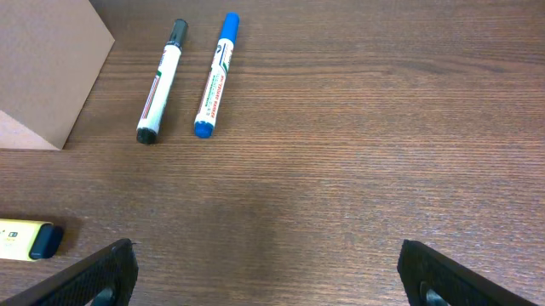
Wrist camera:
between pixel 101,266 and pixel 217,226 which is further from camera
=> pixel 217,226
Estimate depth: pixel 520,202.
=> ~185 mm
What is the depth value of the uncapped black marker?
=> I don't see any uncapped black marker in this image.
What's the distance to the black marker from the camera position?
=> ~239 mm
Less than 120 mm between the lens and the blue marker? Answer yes or no.
=> no
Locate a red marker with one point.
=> I'd need a view that shows the red marker, and this one doesn't.
